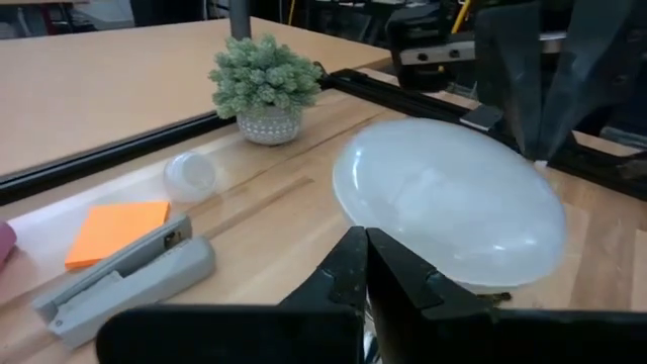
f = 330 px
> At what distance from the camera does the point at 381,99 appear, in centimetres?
I'd estimate 63.5 centimetres.
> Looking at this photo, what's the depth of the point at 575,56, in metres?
Somewhere near 0.144 metres.
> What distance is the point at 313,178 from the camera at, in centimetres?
Around 42.0 centimetres.
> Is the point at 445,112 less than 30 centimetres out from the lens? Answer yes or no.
no
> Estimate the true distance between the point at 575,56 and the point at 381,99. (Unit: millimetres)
I'd say 503 millimetres.
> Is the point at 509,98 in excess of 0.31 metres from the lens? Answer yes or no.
no
